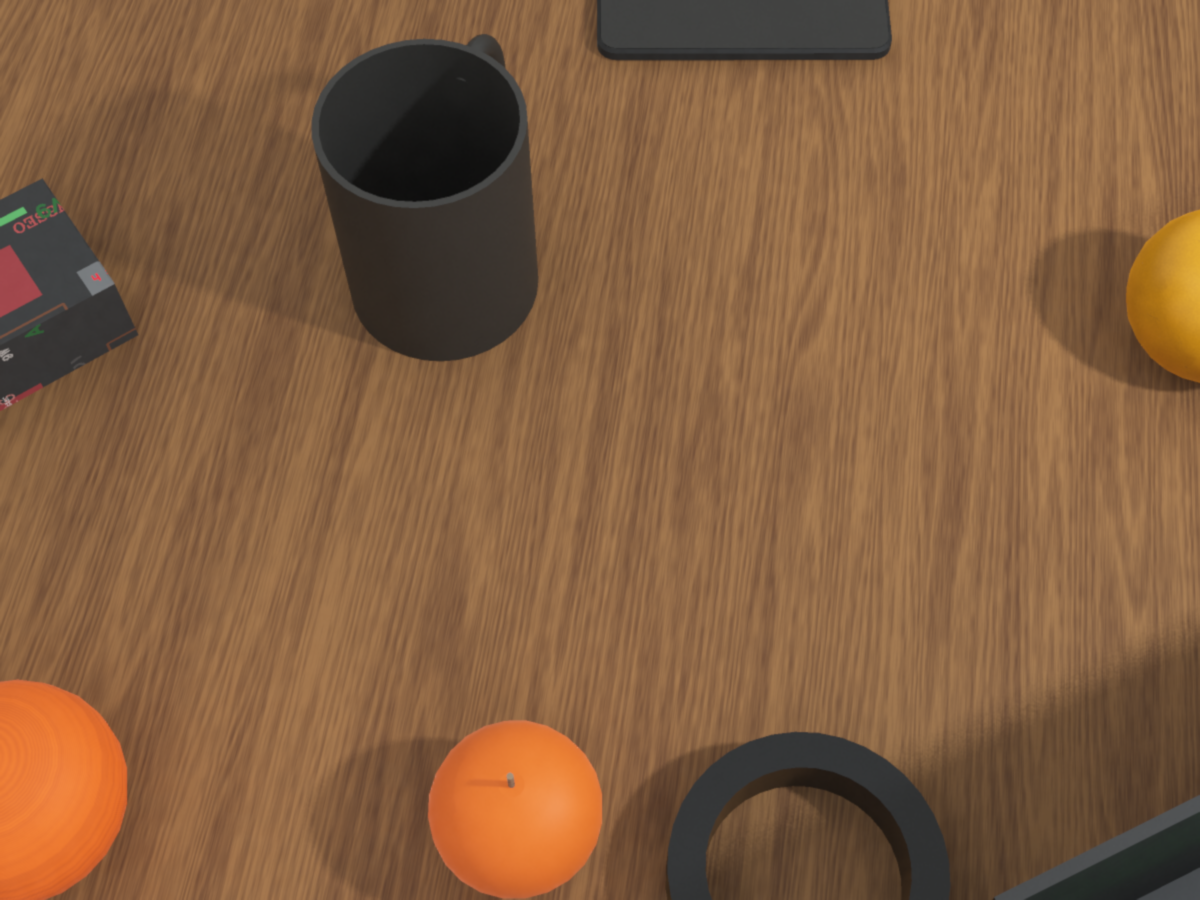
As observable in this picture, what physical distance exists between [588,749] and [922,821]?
0.435ft

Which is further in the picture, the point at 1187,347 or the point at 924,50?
the point at 924,50

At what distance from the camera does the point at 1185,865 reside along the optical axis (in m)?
0.591

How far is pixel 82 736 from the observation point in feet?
1.946

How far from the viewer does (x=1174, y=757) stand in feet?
2.134

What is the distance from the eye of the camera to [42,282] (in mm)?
711

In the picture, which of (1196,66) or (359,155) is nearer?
(359,155)

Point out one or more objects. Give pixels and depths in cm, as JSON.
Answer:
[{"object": "mug", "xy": [430, 150], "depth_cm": 74.1}]

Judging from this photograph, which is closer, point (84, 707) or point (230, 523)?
point (84, 707)

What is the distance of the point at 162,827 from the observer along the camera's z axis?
0.639 meters

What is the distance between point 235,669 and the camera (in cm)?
67.0

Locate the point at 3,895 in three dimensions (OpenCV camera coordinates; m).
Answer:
(-0.211, 0.158, 0.582)

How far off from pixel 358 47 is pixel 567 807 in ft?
1.394

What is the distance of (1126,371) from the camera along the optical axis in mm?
736

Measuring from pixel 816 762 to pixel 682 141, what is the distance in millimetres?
323

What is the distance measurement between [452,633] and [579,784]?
0.109 m

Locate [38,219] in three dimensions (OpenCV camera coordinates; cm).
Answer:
(-24.8, -10.2, 72.7)

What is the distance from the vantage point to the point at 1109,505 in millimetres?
704
